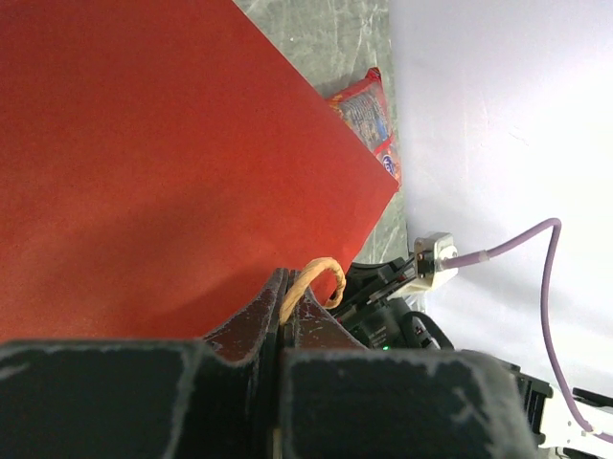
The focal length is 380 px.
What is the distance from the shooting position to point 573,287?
0.679 m

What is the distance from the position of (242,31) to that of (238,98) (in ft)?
0.158

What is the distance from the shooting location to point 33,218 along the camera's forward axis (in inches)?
5.85

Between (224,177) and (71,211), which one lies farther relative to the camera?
(224,177)

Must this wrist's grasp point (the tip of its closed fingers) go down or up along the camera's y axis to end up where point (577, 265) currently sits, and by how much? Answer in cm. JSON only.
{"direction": "down", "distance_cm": 4.1}

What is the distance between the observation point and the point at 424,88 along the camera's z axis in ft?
2.337

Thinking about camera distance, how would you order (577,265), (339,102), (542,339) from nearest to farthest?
1. (339,102)
2. (577,265)
3. (542,339)

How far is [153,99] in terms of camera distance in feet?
0.608

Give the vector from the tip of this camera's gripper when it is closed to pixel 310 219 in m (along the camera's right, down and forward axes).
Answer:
(0.002, -0.026, 0.062)

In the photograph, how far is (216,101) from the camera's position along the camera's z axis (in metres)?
0.204

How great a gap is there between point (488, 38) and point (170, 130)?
630mm

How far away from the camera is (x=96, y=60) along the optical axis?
0.570 feet

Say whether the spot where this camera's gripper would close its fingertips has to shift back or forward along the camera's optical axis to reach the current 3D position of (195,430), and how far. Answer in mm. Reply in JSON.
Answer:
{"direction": "back", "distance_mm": 108}

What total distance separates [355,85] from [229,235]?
457mm

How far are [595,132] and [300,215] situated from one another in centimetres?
59.9

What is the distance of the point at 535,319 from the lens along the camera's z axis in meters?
0.747

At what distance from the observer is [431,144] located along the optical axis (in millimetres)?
748

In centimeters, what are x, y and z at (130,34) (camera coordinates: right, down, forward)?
(-8.7, -9.9, 18.5)

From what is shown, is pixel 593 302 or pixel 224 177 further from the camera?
pixel 593 302

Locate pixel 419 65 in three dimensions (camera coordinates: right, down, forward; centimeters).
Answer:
(21.5, -31.5, 70.3)

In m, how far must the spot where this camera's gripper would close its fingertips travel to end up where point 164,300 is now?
0.064

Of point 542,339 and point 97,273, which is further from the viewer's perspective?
point 542,339

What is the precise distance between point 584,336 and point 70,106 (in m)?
0.865

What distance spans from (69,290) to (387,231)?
640 millimetres

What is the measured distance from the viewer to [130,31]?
0.610 ft

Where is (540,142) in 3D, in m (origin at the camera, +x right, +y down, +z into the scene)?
(0.396, -0.150, 0.625)

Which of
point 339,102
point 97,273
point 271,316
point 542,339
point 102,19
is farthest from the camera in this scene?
point 542,339
